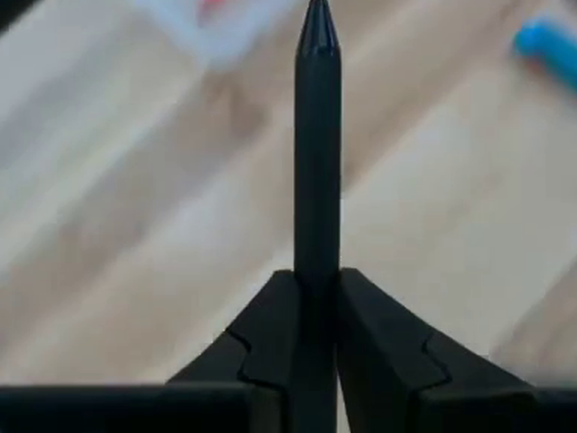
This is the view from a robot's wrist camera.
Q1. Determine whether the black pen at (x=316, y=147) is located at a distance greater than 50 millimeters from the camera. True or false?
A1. True.

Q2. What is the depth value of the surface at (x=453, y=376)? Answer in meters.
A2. 0.062 meters.

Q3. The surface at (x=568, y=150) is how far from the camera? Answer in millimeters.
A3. 216 millimeters.

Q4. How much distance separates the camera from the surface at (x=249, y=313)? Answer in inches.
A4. 3.2 inches.

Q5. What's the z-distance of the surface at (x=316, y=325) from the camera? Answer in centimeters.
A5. 9.9 centimeters.

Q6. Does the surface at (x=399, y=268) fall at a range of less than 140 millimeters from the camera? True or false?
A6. False.

